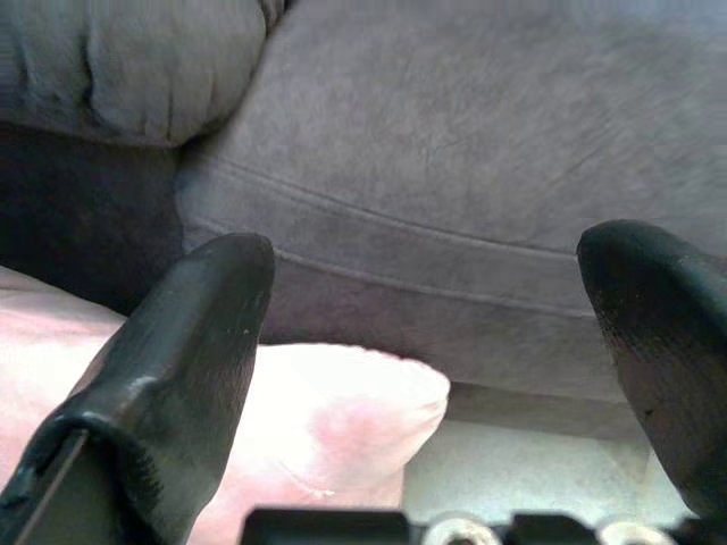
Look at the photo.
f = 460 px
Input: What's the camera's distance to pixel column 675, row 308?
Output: approx. 0.070m
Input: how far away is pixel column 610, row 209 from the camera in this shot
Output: approx. 0.257m
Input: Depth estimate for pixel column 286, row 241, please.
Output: approx. 0.276m
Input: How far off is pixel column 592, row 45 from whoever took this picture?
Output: approx. 0.292m
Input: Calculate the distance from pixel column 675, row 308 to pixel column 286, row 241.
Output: approx. 0.227m
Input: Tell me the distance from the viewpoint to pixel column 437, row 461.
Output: approx. 0.556m
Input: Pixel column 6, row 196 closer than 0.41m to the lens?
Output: yes
